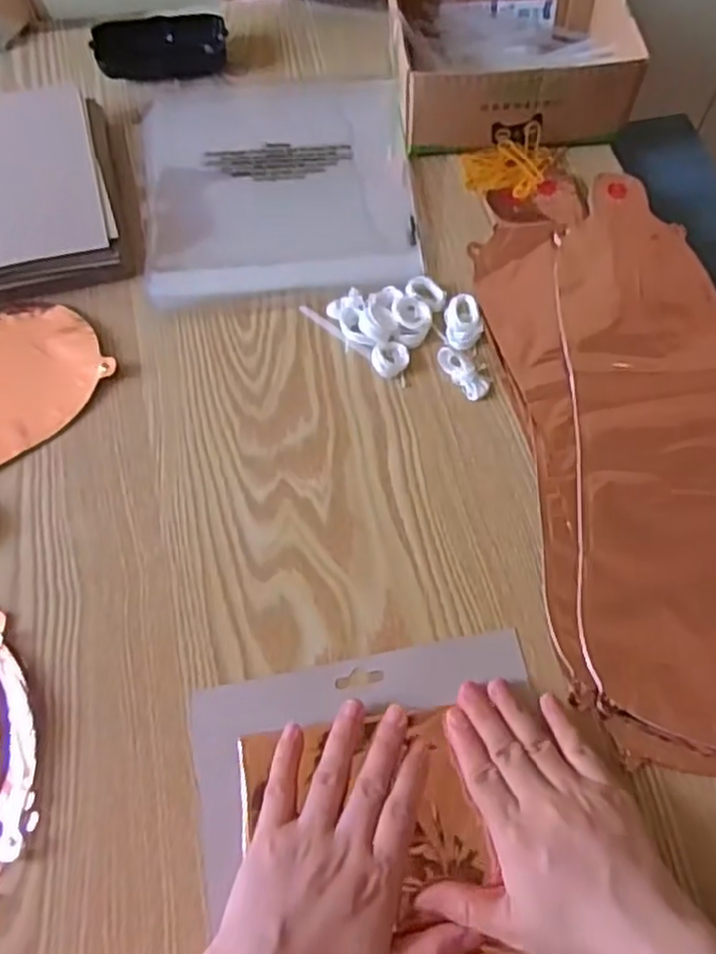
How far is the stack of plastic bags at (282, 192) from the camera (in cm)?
57.5
